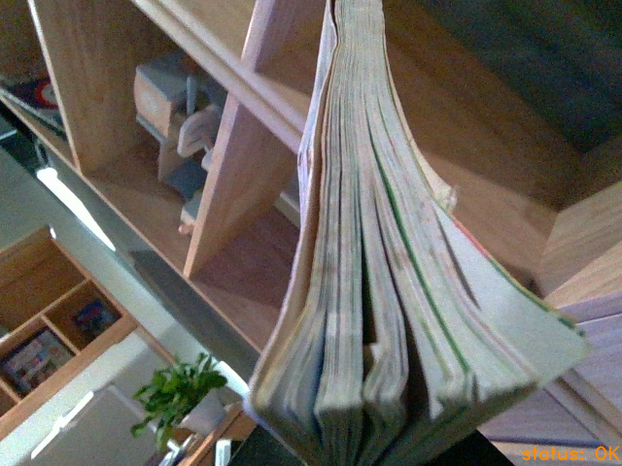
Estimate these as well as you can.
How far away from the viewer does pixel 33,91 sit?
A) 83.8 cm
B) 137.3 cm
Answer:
A
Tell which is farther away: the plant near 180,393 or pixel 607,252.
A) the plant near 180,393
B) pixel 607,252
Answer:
A
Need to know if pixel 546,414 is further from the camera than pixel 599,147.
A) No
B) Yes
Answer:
A
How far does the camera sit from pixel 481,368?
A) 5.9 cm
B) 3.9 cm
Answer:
A
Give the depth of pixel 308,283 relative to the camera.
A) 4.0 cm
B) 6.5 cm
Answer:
B
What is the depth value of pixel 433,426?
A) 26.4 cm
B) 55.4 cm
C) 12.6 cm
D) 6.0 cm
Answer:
D
